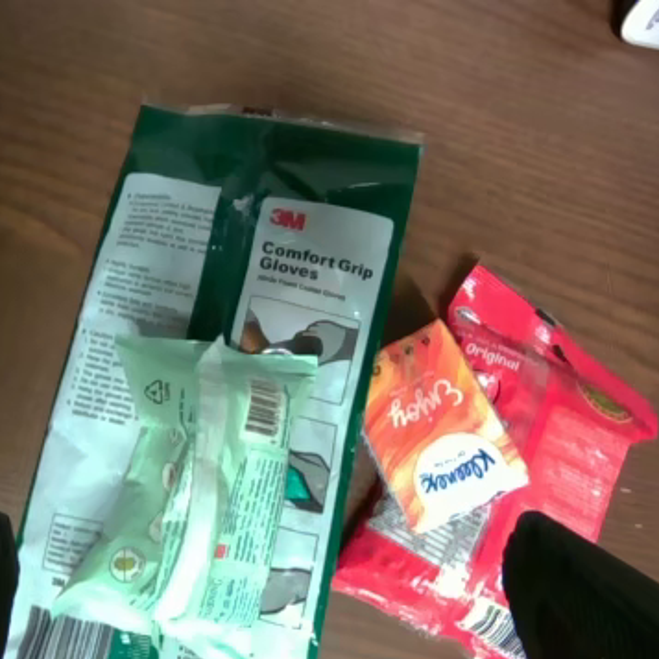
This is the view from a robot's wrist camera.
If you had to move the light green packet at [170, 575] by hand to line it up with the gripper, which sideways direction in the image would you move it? right
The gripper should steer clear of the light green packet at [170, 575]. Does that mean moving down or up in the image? up
